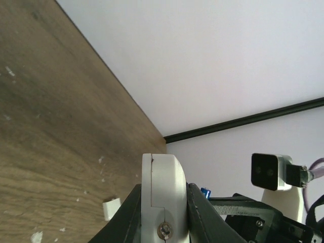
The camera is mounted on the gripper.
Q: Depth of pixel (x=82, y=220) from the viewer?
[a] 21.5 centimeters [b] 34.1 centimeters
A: [b]
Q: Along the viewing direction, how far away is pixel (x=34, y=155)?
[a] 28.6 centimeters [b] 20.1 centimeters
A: [a]
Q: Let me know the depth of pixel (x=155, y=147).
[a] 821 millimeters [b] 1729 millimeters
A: [a]
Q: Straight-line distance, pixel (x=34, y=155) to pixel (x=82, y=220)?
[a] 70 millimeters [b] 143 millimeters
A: [b]
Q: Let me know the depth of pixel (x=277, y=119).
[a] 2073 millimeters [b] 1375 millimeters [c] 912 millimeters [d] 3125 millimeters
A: [c]
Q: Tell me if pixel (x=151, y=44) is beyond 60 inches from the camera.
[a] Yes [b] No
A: [b]
